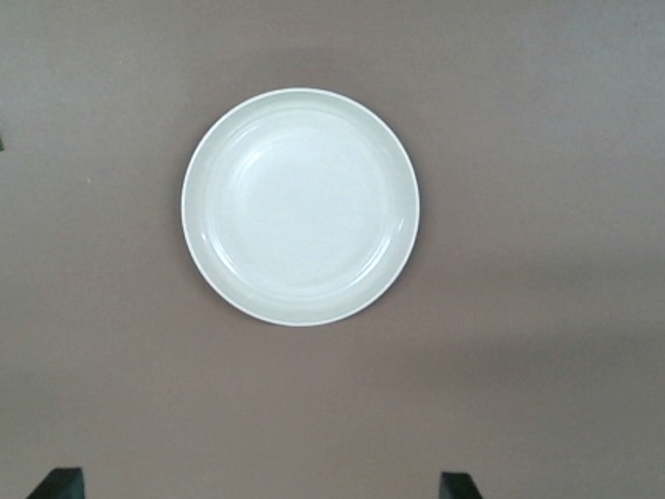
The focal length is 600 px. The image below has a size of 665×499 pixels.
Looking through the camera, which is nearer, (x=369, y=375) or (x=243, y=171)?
(x=243, y=171)

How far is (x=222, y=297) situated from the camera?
534mm

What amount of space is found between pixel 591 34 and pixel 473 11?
0.101 metres

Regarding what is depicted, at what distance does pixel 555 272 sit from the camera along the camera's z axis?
1.779 feet

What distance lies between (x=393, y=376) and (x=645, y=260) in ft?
0.809

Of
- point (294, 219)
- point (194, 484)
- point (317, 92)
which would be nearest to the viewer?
point (317, 92)

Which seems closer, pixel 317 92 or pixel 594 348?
pixel 317 92

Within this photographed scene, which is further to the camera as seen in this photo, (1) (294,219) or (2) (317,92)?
(1) (294,219)

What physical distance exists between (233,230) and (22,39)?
0.777 feet

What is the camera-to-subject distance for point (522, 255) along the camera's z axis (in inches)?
21.20

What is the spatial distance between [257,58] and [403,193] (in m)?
0.166

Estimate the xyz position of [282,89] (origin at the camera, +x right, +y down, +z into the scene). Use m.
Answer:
(-0.043, -0.135, 0.509)

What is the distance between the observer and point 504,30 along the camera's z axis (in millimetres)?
509

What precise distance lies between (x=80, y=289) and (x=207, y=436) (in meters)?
0.178

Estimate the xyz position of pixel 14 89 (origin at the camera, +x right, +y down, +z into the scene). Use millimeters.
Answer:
(-269, -136, 499)

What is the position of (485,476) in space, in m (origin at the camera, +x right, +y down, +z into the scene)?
(0.145, 0.216, 0.570)

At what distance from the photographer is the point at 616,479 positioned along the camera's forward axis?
1.888 feet

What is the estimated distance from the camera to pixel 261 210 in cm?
51.9

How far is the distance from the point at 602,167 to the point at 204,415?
41.9 cm

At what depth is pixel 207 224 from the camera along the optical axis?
51.1 centimetres

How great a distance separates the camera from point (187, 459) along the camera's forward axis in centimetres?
55.7

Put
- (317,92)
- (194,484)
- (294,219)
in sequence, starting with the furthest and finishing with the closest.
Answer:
1. (194,484)
2. (294,219)
3. (317,92)

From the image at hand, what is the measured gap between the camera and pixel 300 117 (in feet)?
1.654
